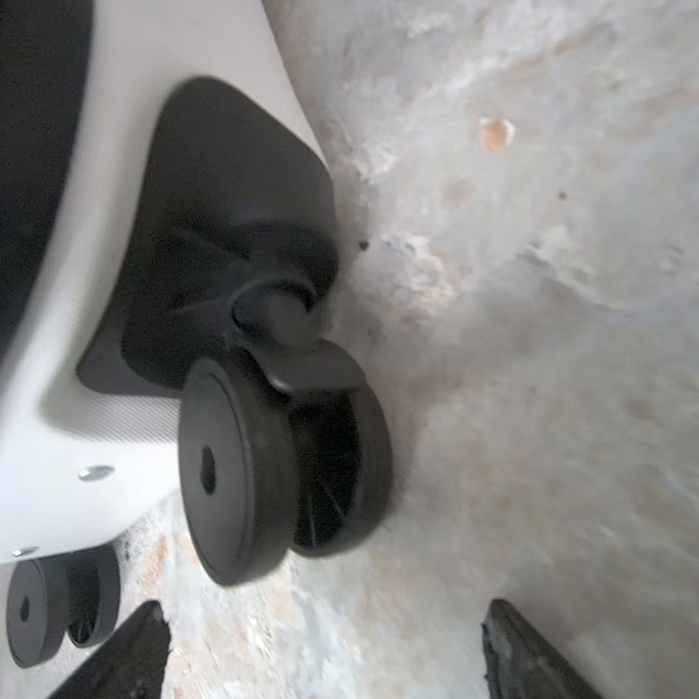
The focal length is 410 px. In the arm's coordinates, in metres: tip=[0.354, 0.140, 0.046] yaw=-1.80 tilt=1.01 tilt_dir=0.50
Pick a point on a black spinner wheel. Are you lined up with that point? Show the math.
Black spinner wheel: at (343, 436)
Spot straight below the gripper: (396, 596)
Offset right in the image ≈ -0.002 m
Offset up in the image ≈ 0.042 m
Image right, in the arm's axes = (cos(yaw), sin(yaw)) = (cos(-1.80), sin(-1.80)) = (-0.227, -0.974)
Image up, in the arm's axes = (-sin(yaw), cos(yaw)) = (0.974, -0.227)
Move = offset right * image right + offset up * image up = -0.002 * (-0.227, -0.974) + 0.042 * (0.974, -0.227) = (0.041, -0.008) m
Target = tip + move = (0.354, 0.140) + (0.041, -0.008) = (0.395, 0.132) m
Distance to move = sqrt(0.041^2 + (-0.008)^2) = 0.042 m
Lined up (within 0.02 m)? 0.042 >= 0.02, so no
